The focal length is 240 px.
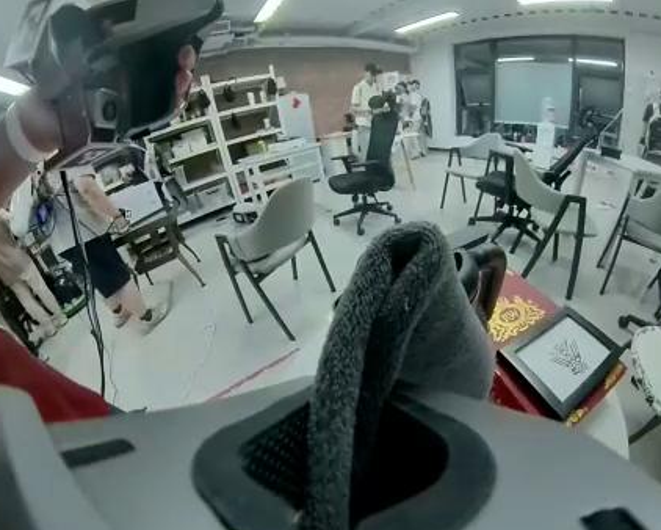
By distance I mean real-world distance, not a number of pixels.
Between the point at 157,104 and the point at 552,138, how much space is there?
17.157ft

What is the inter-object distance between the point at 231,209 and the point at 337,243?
243.7 centimetres

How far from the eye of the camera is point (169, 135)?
289.5 centimetres

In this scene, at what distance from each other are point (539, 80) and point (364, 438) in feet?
19.055

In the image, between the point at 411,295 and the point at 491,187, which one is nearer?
the point at 411,295

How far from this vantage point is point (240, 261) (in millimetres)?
1040

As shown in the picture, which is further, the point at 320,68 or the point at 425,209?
the point at 320,68

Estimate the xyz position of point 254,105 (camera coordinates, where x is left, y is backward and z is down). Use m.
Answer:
(1.172, -3.074, -2.357)

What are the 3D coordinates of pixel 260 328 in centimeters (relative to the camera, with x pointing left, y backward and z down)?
(42.8, -140.1, 38.6)

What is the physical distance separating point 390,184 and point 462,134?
4429mm

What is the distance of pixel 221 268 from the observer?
82.49 inches

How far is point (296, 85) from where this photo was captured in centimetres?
368.1

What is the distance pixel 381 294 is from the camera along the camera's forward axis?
0.213ft

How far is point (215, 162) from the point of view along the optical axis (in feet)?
11.433

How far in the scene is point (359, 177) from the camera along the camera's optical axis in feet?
6.855

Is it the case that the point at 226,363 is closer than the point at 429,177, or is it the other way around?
the point at 226,363

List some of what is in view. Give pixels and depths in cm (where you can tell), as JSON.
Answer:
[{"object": "grey cloth", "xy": [393, 317], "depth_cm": 6.5}, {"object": "kettle", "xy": [494, 272]}]

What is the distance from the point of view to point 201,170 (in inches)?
133.72
